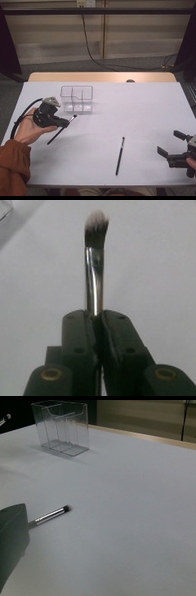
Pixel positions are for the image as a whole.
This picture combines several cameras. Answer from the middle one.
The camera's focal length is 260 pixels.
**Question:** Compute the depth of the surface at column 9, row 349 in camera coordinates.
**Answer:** 17.0 cm.

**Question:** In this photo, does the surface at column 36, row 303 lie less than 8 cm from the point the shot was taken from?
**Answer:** Nope.

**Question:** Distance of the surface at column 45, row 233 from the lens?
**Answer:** 21.8 cm.

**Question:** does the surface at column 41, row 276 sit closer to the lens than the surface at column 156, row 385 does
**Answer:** Nope.

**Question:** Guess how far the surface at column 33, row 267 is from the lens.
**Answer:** 20.2 cm.

